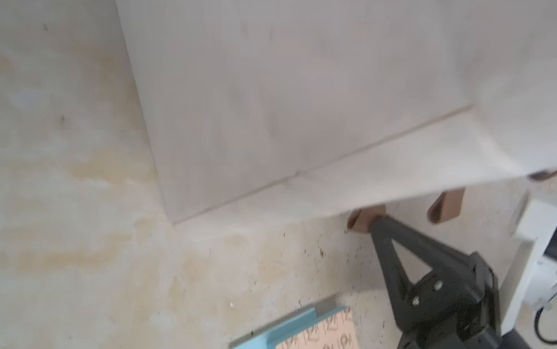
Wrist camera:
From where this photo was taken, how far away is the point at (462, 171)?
Approx. 8.4 centimetres.
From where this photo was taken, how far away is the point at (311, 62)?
Approx. 10.5 centimetres.
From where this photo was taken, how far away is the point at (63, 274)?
Approx. 22.9 centimetres.
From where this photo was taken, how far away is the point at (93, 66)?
Approx. 25.7 centimetres.
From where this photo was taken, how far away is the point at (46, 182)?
Approx. 23.3 centimetres.
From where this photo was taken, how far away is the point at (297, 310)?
Approx. 30.5 centimetres.
